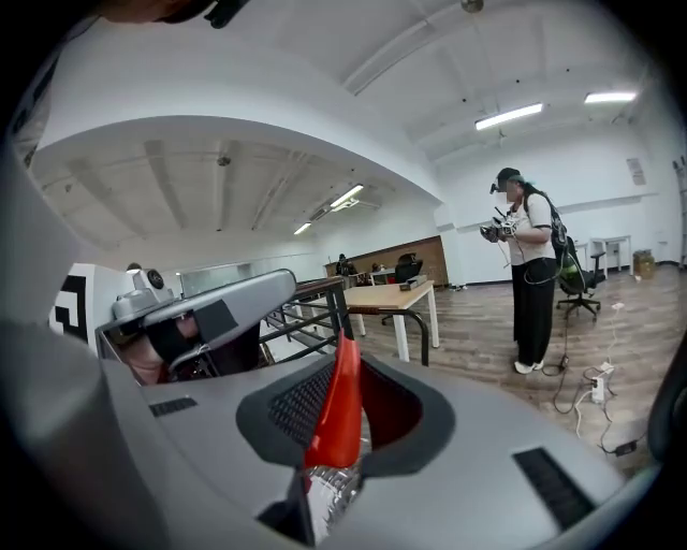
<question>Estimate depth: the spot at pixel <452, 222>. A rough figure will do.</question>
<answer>~3.4 meters.</answer>
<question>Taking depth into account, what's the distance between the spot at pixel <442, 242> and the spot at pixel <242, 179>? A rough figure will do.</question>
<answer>~5.1 meters.</answer>
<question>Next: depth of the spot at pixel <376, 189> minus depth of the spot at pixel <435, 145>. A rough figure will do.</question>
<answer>~1.8 meters.</answer>
